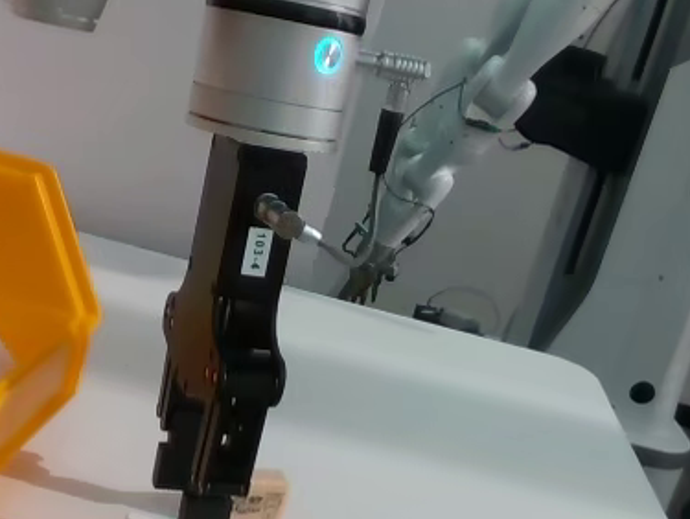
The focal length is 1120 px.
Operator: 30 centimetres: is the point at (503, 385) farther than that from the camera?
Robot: Yes
